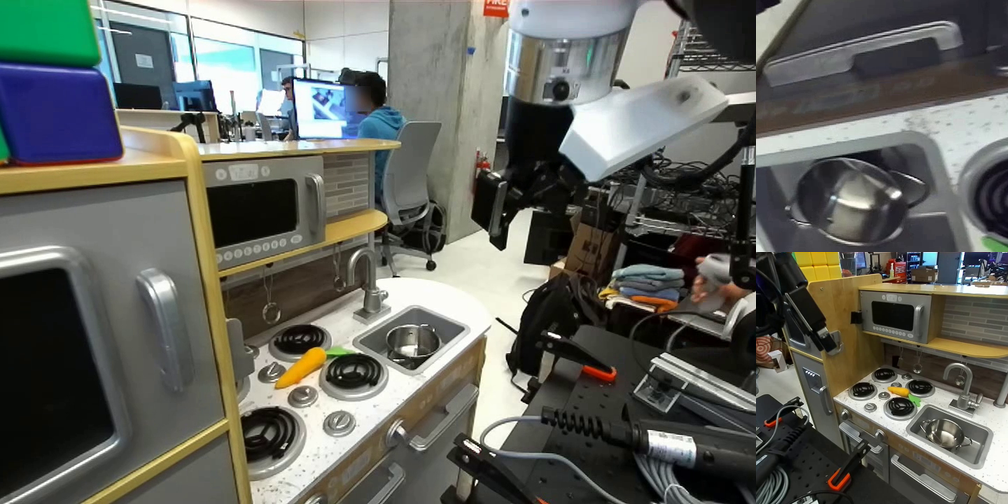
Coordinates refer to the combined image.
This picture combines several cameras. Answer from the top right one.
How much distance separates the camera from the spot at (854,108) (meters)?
about 0.607 meters
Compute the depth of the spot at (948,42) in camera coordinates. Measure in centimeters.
about 64.8 centimeters
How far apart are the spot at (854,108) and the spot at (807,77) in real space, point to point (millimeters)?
about 144 millimeters
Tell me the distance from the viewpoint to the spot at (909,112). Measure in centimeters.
about 57.1 centimeters
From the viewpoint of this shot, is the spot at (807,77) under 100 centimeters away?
yes
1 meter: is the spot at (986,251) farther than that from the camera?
no
